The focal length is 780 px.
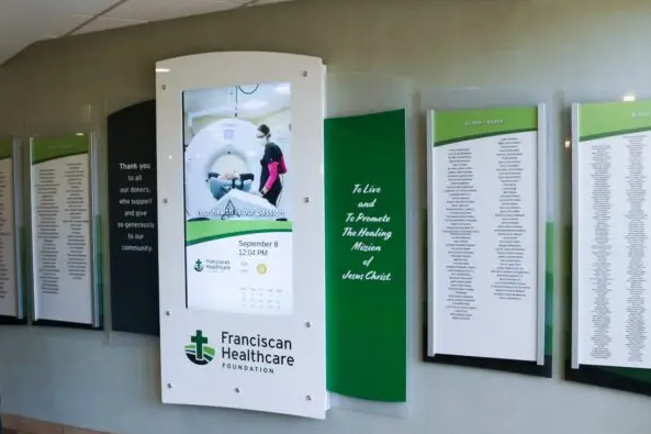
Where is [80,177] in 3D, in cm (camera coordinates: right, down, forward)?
(-146, -24, 459)

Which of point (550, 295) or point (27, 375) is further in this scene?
point (27, 375)

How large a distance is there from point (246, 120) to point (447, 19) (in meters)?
1.11

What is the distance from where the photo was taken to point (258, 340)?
3.98 m

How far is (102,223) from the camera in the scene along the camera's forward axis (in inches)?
180

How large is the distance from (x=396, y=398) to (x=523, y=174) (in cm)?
120

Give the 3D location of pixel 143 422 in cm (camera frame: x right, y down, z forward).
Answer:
(-106, 119, 446)

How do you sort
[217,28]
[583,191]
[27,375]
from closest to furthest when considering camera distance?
1. [583,191]
2. [217,28]
3. [27,375]

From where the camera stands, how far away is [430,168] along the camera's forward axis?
358 cm

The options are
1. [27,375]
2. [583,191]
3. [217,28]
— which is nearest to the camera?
[583,191]

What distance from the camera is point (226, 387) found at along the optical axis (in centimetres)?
409

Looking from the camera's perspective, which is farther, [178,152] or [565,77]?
[178,152]

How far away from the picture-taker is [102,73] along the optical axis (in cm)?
452

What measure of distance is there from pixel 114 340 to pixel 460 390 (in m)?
2.09

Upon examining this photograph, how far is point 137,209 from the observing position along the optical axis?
14.4 feet

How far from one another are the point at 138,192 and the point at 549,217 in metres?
2.26

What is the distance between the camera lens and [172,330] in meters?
4.22

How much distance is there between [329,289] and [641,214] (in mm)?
1461

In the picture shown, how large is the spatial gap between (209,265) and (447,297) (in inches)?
50.7

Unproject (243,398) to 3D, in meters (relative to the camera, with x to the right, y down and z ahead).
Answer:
(-0.43, 0.95, 4.04)

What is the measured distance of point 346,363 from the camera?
3.83 m

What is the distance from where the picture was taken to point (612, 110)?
3.25m

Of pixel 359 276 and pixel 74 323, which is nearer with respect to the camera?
pixel 359 276
